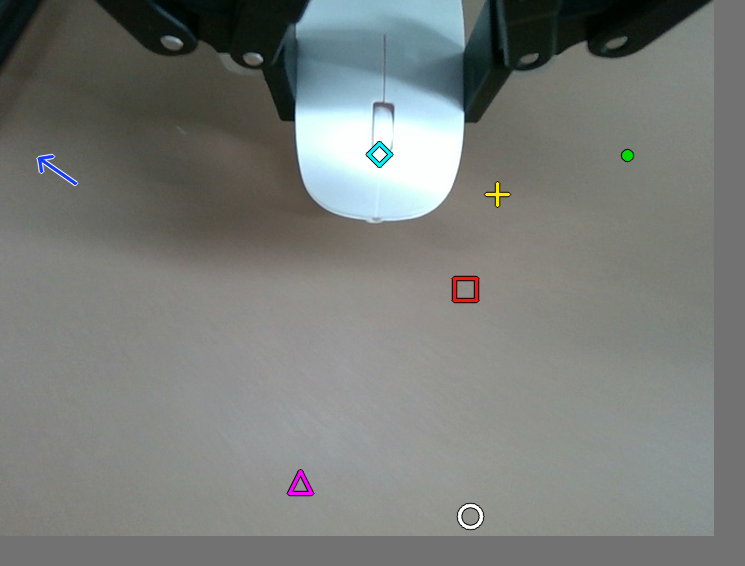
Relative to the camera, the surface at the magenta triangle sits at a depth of 18.7 cm.
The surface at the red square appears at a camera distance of 21.4 cm.
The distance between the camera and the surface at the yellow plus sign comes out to 22.5 cm.
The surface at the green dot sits 24.3 cm from the camera.
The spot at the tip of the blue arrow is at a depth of 19.1 cm.
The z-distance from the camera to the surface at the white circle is 19.7 cm.
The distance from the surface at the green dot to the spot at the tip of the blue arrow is 30.0 cm.
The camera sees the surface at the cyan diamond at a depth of 14.1 cm.
